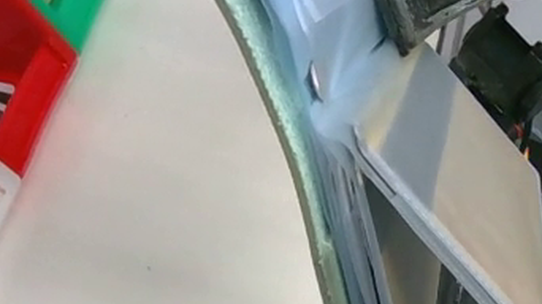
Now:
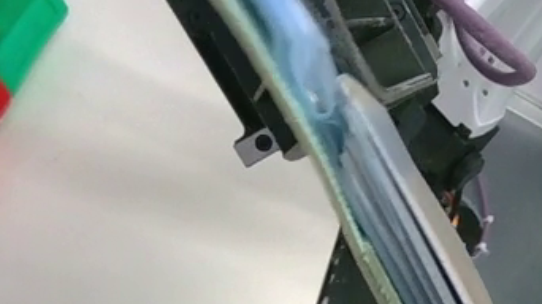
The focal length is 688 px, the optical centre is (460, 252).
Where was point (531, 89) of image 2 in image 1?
out of view
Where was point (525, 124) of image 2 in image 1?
out of view
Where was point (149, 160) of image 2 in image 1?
[216, 111]
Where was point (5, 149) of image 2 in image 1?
[77, 109]
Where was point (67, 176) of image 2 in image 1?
[138, 132]
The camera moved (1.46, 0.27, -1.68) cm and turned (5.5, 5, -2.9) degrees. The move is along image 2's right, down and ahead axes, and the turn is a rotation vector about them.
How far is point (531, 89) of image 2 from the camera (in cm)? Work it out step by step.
Same point in image 1: out of view, so can't triangulate
Depth ≈ 93.9 cm
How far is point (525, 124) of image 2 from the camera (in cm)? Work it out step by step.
Same point in image 1: out of view, so can't triangulate
Depth ≈ 92.9 cm
